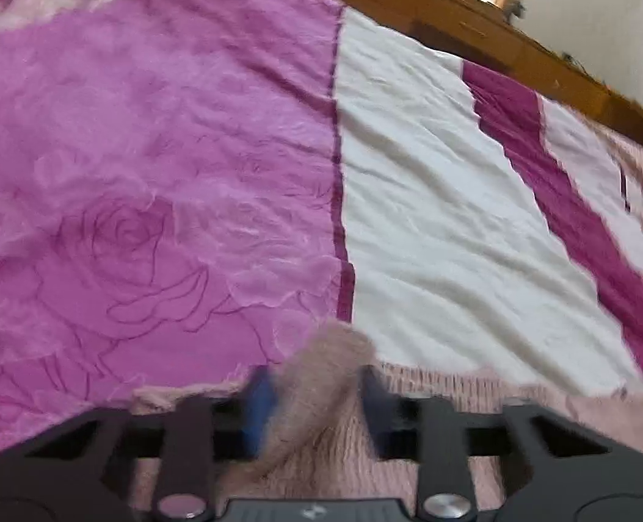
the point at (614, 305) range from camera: 40.7cm.
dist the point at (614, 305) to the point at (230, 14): 67.6cm.
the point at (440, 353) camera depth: 25.6cm.
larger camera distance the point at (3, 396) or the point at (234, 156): The point at (234, 156).
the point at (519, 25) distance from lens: 232.4cm.
